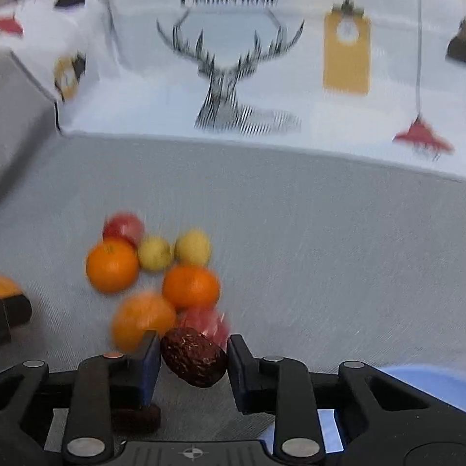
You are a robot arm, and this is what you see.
[request] Any idea how wide the small yellow fruit seen at column 155, row 251 is? Use mm. Format: JSON
[reply] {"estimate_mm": 25}
[request] ok so the red fruit seen at column 122, row 225 and the light blue plate, which one is further away from the camera in this shot
Format: JSON
[reply] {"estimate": "red fruit"}
[request] Range to the small yellow fruit seen at column 155, row 251? Use mm. Format: JSON
[reply] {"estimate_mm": 254}
